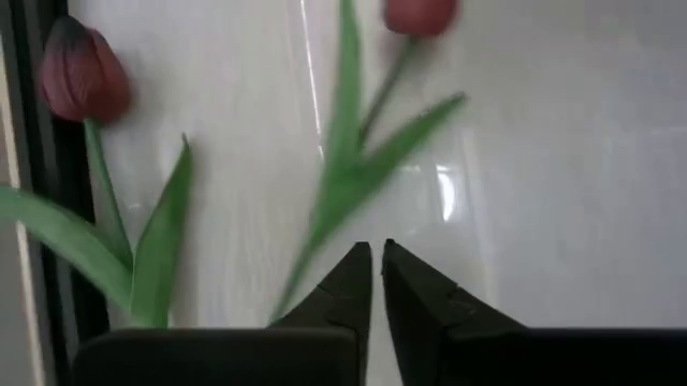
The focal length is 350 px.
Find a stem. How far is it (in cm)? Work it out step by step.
Pixel: (111, 224)
Edge pixels: (83, 121), (121, 262)
Apparent size = √((121 − 83)² + (262 − 121)²) = 146 px
Actual size ≈ 6.8 cm
Depth = focal length × actual size ÷ apparent size = 350 × 6.8 ÷ 146 = 16.3 cm
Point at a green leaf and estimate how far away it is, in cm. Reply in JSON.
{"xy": [158, 247], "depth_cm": 16.2}
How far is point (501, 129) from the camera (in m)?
0.17
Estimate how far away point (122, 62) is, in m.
0.17
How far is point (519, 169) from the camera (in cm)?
16.9
